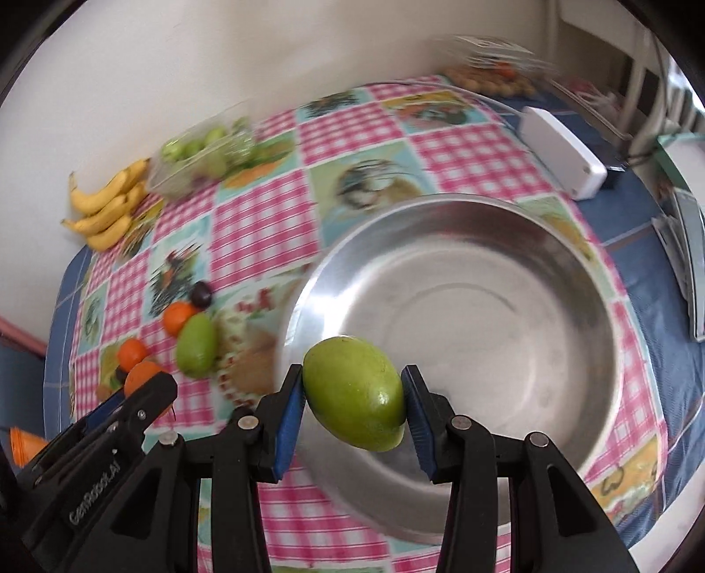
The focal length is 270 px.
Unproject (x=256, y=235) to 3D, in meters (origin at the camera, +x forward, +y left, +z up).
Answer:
(0.252, 0.095, 0.067)

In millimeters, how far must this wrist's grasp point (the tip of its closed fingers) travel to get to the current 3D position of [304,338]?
57

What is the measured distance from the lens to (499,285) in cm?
17.7

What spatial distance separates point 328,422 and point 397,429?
2.7cm

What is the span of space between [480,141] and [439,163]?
0.225 feet

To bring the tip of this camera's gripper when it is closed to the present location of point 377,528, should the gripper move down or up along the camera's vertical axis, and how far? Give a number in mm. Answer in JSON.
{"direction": "down", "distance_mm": 88}

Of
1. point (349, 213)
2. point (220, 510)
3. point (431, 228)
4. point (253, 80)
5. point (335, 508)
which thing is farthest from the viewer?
point (253, 80)

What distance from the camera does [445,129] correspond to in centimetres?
25.2

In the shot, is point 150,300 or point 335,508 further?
point 150,300

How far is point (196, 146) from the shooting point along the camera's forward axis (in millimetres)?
327

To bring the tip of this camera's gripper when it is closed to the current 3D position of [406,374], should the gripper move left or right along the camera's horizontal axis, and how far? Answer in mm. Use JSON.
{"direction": "right", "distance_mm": 21}

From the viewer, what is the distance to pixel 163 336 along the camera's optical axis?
0.237 meters

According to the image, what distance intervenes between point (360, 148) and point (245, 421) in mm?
285

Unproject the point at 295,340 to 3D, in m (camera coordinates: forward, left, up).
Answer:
(0.170, 0.036, -0.024)

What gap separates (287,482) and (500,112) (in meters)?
0.459

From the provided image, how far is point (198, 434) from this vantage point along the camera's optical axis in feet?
0.614

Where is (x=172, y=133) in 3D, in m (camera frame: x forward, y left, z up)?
(0.324, 0.313, 0.295)

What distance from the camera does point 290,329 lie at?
16.9 centimetres

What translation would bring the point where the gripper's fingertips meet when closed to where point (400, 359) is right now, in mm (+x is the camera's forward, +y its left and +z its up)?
(48, -32, -2)

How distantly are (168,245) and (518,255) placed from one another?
15.07 inches

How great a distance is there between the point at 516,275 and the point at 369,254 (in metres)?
0.113

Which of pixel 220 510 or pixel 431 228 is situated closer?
pixel 220 510

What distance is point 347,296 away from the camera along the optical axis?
19.5 cm

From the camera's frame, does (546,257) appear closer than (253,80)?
Yes

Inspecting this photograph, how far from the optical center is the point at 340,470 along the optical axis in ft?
0.456

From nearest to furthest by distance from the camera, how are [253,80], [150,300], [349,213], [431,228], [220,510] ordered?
[220,510]
[431,228]
[349,213]
[150,300]
[253,80]

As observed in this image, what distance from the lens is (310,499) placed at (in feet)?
0.496
